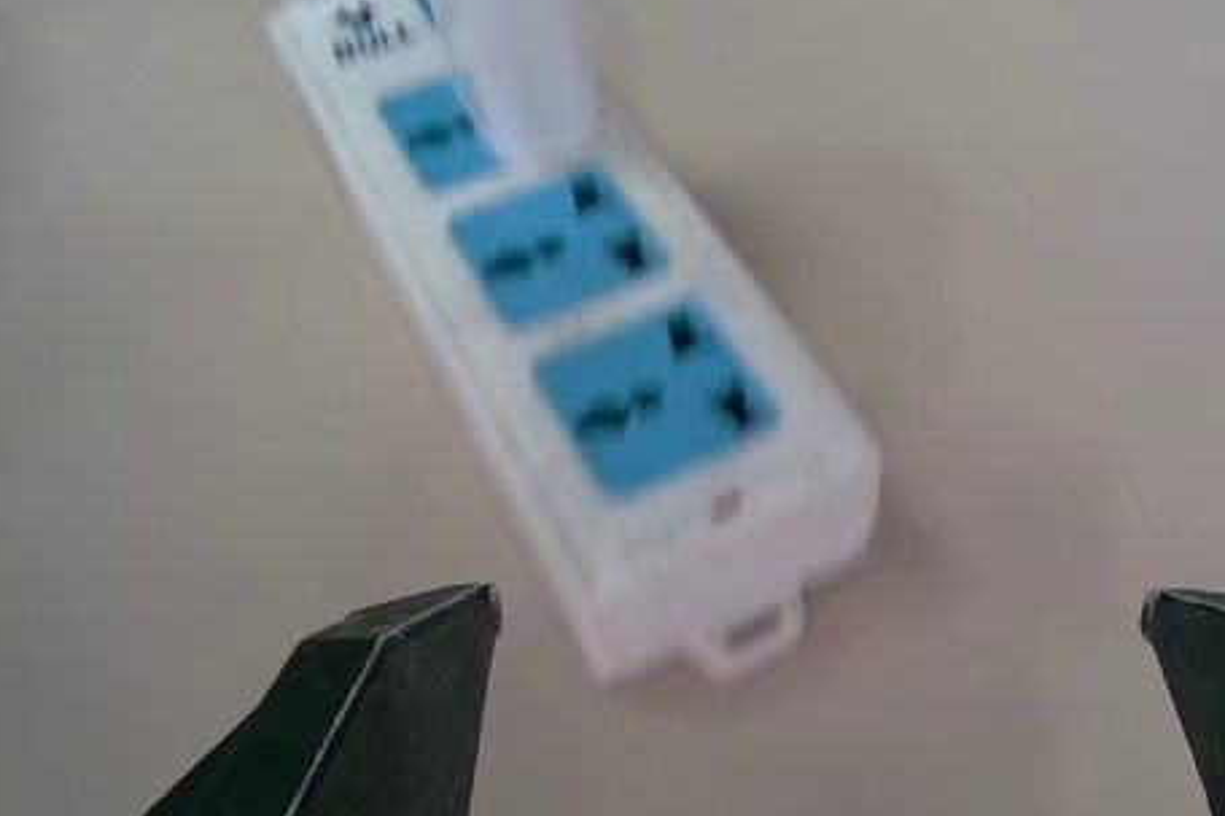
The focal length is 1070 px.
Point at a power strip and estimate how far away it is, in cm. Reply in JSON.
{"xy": [685, 469], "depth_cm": 17.4}
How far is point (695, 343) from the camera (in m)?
0.191
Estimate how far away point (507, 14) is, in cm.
18.7
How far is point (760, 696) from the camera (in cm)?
19.0
